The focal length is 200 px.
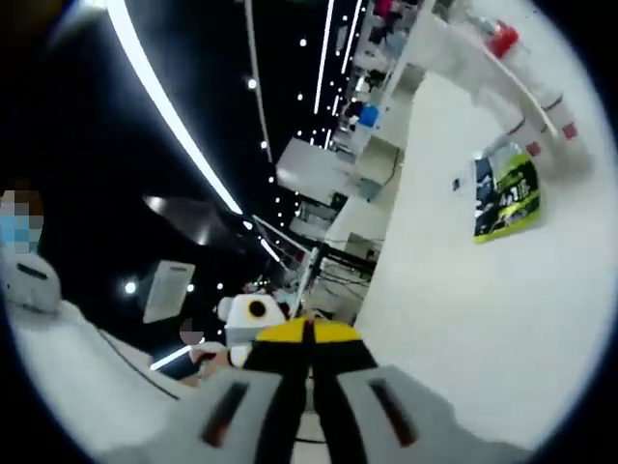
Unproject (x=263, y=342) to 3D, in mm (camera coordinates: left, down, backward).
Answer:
(22, 52, -81)

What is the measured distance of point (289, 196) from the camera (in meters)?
5.522

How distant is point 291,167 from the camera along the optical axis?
15.476 feet

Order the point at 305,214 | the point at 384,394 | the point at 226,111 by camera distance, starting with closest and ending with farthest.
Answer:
1. the point at 384,394
2. the point at 226,111
3. the point at 305,214

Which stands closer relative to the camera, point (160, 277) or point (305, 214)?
point (160, 277)

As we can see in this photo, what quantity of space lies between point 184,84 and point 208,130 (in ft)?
2.876

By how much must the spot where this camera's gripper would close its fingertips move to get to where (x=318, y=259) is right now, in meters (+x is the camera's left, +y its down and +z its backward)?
(-0.015, 0.045, -0.555)

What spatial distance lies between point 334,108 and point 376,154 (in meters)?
2.762

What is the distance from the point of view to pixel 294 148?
4789 mm

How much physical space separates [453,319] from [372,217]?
6.485 feet

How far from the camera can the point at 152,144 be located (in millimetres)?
1559

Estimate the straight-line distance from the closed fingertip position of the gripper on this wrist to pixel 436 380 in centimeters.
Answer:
18.3

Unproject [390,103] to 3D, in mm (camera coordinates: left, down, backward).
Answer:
(-998, -1572, -2028)

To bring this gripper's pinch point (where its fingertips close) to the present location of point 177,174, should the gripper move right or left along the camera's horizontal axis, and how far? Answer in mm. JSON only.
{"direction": "left", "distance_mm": 1741}

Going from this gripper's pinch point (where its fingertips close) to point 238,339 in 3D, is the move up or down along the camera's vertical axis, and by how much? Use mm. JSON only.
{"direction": "down", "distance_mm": 75}

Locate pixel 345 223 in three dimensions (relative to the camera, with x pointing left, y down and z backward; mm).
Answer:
(-358, -64, -2075)

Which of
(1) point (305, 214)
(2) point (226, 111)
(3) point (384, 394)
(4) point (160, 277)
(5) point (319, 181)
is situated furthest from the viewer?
(1) point (305, 214)

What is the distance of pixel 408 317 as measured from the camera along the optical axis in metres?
0.290

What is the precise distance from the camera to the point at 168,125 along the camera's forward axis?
4.478 ft

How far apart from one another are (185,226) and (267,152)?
12.408 ft

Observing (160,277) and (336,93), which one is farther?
(336,93)

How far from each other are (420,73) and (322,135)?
3.455 metres

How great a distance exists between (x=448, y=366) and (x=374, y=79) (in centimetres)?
589.5

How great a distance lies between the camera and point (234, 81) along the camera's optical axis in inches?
85.71

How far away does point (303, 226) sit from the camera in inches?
222.68

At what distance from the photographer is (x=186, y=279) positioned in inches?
103.30

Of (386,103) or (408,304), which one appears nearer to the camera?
(408,304)
